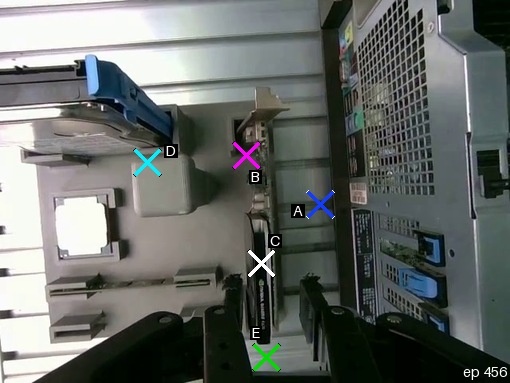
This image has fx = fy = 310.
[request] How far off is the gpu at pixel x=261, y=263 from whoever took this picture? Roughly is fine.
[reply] About 215 mm.
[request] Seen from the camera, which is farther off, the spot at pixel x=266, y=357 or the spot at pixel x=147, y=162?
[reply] The spot at pixel x=266, y=357.
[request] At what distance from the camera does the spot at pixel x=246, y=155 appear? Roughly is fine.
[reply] About 283 mm.
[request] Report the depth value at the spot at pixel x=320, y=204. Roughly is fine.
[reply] About 297 mm.
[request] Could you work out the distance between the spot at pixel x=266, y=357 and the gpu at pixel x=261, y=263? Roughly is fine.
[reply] About 137 mm.
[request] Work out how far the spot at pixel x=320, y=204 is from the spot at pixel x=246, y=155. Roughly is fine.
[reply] About 84 mm.
